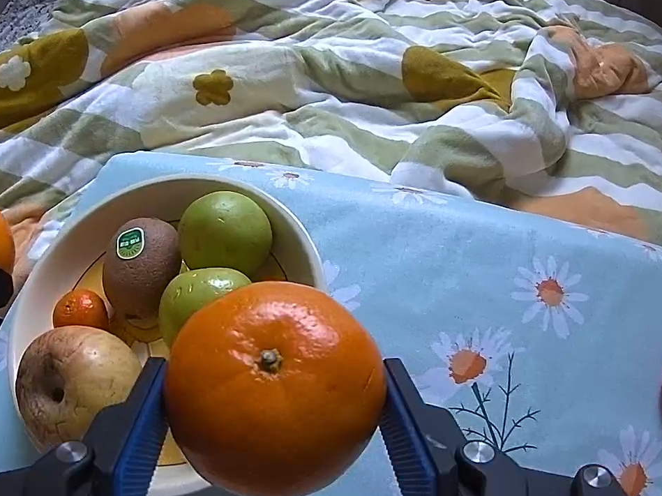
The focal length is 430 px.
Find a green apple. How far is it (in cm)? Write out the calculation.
Location: (194, 289)
Opposite edges: (158, 321), (228, 268)
Size in pixels = sqrt((228 - 158)^2 + (321 - 268)^2) = 88 px
Actual size ≈ 4.4 cm
Depth = focal length * actual size / size in pixels = 430 * 4.4 / 88 = 21.5 cm
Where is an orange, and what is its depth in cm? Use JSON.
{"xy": [275, 380], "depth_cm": 9.1}
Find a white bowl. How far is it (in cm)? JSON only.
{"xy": [74, 260], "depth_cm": 27.8}
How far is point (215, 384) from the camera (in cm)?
9.3
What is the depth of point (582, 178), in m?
0.462
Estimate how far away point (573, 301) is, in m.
0.218
